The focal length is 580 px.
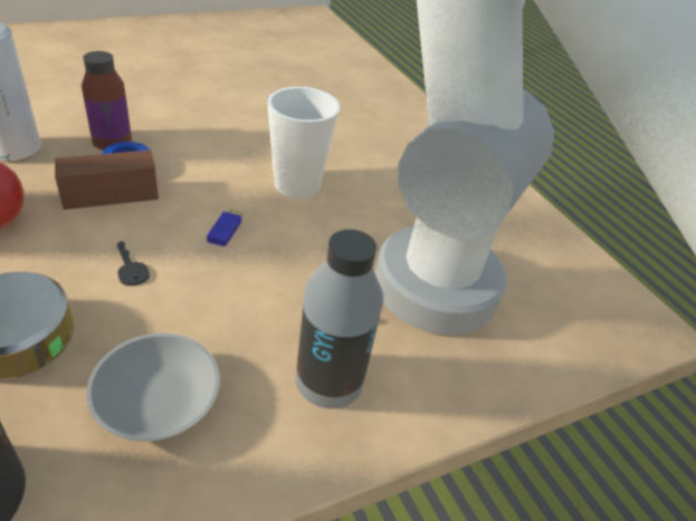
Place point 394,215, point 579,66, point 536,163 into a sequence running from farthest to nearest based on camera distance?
point 394,215, point 536,163, point 579,66

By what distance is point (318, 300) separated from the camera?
36.6 centimetres

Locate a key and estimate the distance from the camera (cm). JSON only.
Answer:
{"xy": [131, 269], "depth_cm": 50.2}

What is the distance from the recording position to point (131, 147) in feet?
2.026

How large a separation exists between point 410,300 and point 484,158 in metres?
0.143

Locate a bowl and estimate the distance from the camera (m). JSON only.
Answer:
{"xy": [153, 387], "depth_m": 0.417}

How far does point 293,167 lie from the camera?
0.585m

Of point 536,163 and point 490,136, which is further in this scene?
point 536,163

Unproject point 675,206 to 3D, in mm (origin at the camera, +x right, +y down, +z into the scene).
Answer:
(174, -29, 317)

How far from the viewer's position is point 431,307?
475 millimetres

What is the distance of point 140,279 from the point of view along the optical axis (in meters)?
0.495

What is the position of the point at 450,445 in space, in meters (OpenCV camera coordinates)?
(0.074, 0.133, 0.420)

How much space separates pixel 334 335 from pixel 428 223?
0.123 metres

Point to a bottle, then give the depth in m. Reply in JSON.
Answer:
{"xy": [339, 321], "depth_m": 0.364}

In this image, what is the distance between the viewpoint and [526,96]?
0.438 metres

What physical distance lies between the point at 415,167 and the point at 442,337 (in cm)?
15.6

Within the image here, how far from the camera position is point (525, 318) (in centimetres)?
52.5

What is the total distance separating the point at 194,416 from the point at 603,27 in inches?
13.35

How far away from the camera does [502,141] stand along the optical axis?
15.37 inches

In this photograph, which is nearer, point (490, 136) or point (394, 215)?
point (490, 136)
